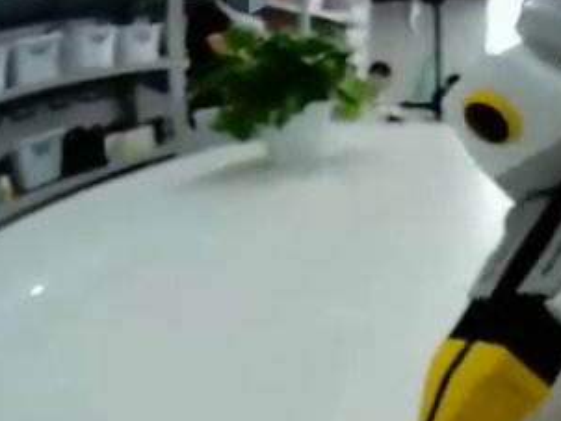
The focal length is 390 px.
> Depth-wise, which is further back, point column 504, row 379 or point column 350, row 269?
Point column 350, row 269.
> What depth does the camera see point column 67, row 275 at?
40.6 centimeters.
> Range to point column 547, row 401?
14.0 centimeters.
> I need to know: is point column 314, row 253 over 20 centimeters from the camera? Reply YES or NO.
YES.
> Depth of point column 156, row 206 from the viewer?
63.7 centimeters.
